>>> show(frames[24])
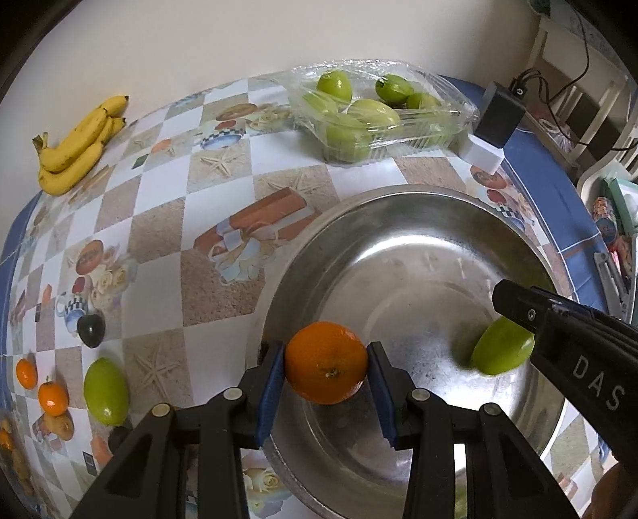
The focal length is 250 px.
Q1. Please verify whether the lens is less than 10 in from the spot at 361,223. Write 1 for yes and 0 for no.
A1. 1

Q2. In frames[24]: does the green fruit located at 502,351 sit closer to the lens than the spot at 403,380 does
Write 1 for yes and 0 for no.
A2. 0

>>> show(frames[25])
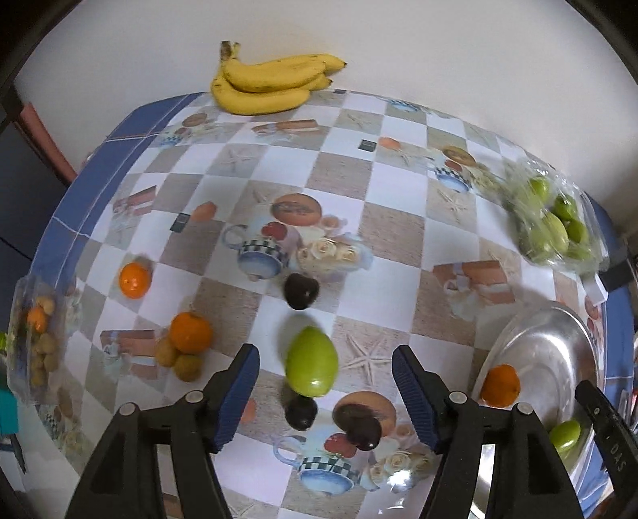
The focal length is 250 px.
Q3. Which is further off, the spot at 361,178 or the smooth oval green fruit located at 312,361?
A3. The spot at 361,178.

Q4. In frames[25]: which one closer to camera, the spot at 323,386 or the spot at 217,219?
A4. The spot at 323,386.

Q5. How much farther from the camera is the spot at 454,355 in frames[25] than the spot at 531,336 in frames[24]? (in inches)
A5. 3.3 in.

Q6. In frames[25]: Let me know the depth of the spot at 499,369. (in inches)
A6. 5.9 in.

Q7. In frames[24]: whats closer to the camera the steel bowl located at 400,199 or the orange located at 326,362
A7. The orange.

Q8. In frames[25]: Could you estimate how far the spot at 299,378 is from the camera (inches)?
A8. 6.0 in.

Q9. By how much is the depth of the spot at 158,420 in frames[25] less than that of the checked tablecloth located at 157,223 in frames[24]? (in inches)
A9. 5.2 in.

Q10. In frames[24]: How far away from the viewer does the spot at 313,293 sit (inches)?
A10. 5.9 in.

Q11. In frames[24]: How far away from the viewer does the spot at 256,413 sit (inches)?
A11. 2.6 in.

